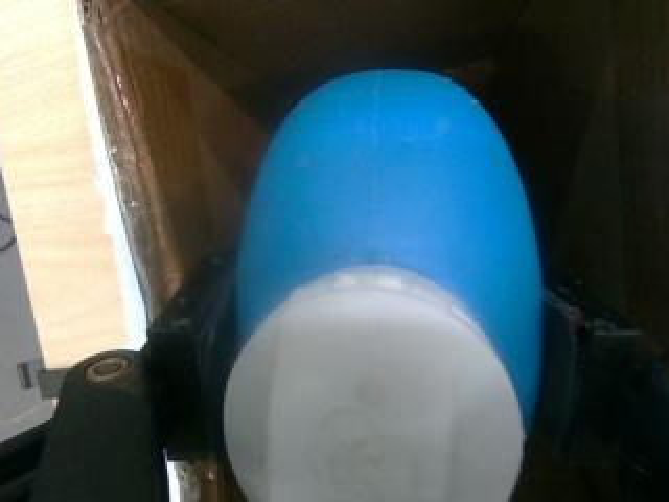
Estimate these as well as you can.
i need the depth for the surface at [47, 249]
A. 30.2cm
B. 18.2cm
A
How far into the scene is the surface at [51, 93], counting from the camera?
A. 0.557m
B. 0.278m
B
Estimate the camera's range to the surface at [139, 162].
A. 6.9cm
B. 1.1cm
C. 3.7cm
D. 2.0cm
A
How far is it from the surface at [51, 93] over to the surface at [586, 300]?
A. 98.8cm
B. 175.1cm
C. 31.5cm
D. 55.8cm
C
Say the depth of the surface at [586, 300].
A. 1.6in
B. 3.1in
B
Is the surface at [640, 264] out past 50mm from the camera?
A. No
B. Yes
B
